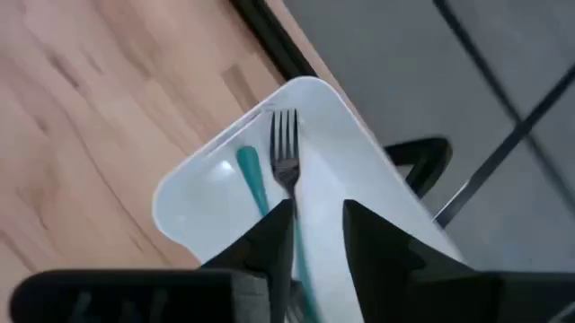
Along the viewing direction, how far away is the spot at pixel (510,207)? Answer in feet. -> 4.9
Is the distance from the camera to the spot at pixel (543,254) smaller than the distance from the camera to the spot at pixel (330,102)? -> No.
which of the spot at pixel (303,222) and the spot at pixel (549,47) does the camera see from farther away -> spot at pixel (549,47)
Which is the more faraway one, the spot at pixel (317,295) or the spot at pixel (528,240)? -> spot at pixel (528,240)
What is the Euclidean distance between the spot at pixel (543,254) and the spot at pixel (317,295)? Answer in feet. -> 6.1
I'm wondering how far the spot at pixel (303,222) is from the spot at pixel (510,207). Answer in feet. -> 5.4
